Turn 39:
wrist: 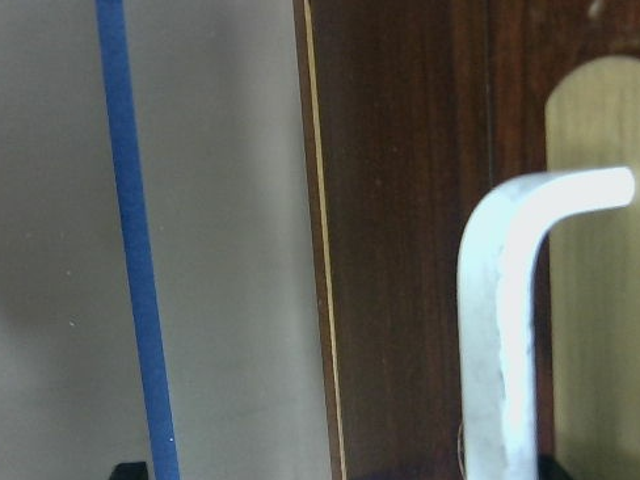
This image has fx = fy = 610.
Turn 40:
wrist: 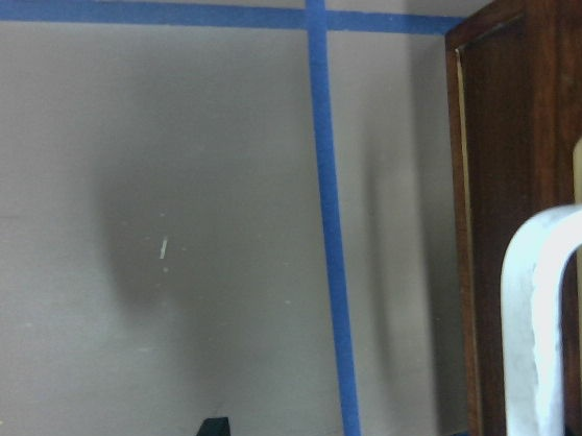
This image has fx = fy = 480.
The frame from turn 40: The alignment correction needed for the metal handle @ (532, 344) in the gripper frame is 4.0 centimeters to the right and 3.6 centimeters up.
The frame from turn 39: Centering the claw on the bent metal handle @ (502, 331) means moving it 2.8 centimeters to the right and 4.9 centimeters up.
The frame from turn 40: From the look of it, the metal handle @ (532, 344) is 12.9 centimeters from the camera.
